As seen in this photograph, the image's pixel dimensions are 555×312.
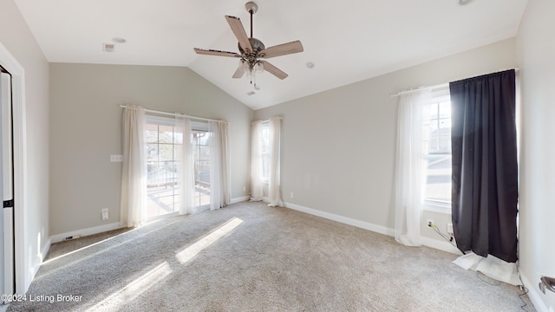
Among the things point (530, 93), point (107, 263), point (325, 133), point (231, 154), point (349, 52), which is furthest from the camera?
point (231, 154)

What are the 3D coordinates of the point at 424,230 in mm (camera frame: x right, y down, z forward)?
(2125, 1085, 2820)

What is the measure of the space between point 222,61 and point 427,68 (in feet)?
11.0

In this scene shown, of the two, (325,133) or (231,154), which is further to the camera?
(231,154)

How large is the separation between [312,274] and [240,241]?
4.04 ft

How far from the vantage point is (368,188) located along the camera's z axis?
134 inches

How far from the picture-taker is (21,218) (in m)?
1.79

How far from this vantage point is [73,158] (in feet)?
9.80

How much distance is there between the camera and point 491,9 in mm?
2002

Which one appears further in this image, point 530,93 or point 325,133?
point 325,133

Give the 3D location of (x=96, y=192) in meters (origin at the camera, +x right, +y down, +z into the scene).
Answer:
(-2.96, 0.60, 3.19)

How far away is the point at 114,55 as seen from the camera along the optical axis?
117 inches

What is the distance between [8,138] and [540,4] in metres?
4.80

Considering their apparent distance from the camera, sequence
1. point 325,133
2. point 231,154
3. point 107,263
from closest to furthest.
point 107,263
point 325,133
point 231,154

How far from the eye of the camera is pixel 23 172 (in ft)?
6.00

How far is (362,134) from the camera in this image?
11.4 ft

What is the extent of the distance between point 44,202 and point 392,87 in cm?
527

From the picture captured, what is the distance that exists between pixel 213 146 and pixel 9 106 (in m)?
3.03

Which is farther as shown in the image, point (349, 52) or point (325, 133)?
point (325, 133)

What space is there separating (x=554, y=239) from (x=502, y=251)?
0.93 metres

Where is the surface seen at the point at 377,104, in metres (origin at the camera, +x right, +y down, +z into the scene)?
(1.69, -0.87, 3.28)

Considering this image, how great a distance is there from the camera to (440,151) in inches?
110

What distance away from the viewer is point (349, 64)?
10.4 ft
